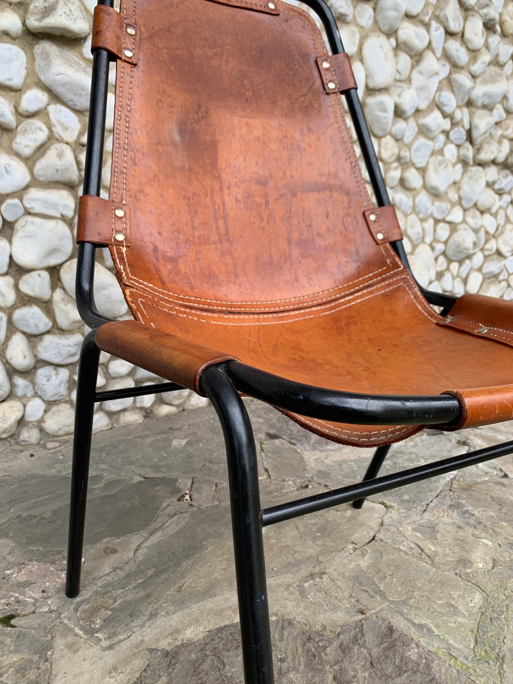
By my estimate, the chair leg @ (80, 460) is 1043mm from the camera.
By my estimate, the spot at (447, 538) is 1298mm from the camera.
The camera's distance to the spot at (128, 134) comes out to 1101mm.
